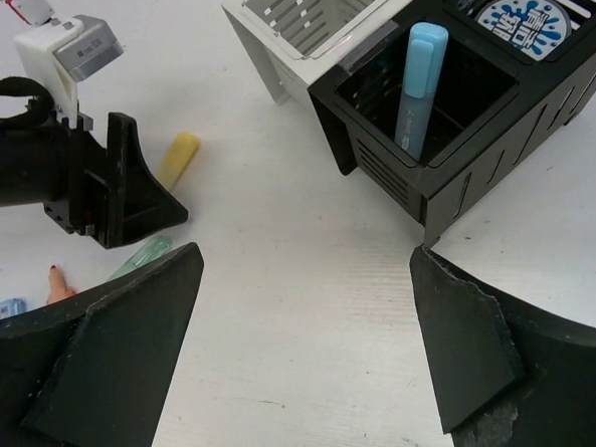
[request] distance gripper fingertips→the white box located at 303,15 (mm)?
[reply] Approximately 257 millimeters.
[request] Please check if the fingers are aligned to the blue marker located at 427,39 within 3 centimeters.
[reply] No.
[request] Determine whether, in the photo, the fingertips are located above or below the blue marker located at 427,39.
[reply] The fingertips appear below the blue marker located at 427,39 in the photo.
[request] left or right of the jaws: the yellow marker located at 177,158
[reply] Hmm, left.
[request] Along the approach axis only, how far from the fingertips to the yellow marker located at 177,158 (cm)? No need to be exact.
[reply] 21 centimeters more.
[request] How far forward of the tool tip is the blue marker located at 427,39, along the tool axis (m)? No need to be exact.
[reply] Close to 0.15 meters.
